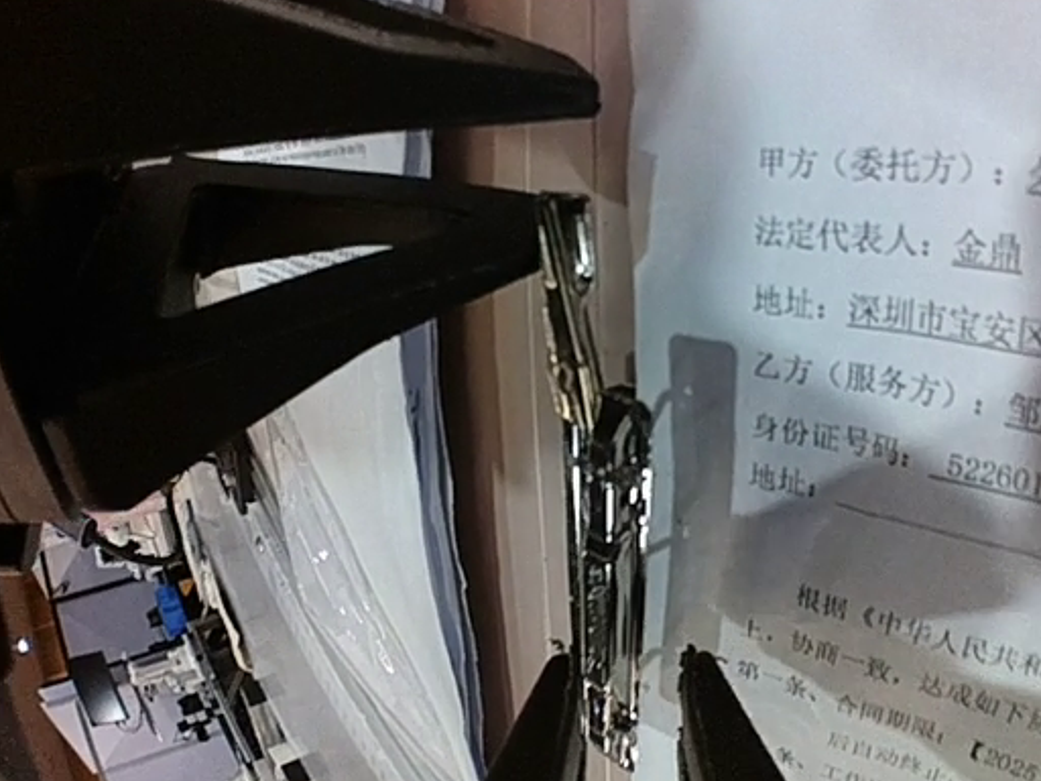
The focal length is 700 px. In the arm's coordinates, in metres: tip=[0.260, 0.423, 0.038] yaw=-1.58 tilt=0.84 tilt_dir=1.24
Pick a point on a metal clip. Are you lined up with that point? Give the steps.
Metal clip: pixel (606, 419)
Spot straight below the gripper: (723, 622)
Offset right in the image ≈ -0.014 m
Offset up in the image ≈ 0.036 m
Image right, in the arm's axes = (cos(yaw), sin(yaw)) = (cos(-1.58), sin(-1.58)) = (-0.009, -1.000)
Image up, in the arm's axes = (-sin(yaw), cos(yaw)) = (1.000, -0.009)
Move = offset right · image right + offset up · image up = -0.014 · (-0.009, -1.000) + 0.036 · (1.000, -0.009) = (0.036, 0.014) m
Target = tip + move = (0.260, 0.423) + (0.036, 0.014) = (0.296, 0.437) m
Length of the move = √(0.036² + 0.014²) = 0.039 m
Lined up (within 0.02 m)? 0.039 ≥ 0.02, so no
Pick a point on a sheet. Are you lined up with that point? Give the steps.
Sheet: pixel (950, 125)
Spot straight below the gripper: (723, 622)
Offset right in the image ≈ 0.031 m
Offset up in the image ≈ 0.077 m
Image right, in the arm's axes = (cos(yaw), sin(yaw)) = (cos(-1.58), sin(-1.58)) = (-0.009, -1.000)
Image up, in the arm's axes = (-sin(yaw), cos(yaw)) = (1.000, -0.009)
Move = offset right · image right + offset up · image up = 0.031 · (-0.009, -1.000) + 0.077 · (1.000, -0.009) = (0.077, -0.032) m
Target = tip + move = (0.260, 0.423) + (0.077, -0.032) = (0.337, 0.391) m
Length of the move = √(0.077² + (-0.032)²) = 0.083 m
Lined up (within 0.02 m)? 0.083 ≥ 0.02, so no
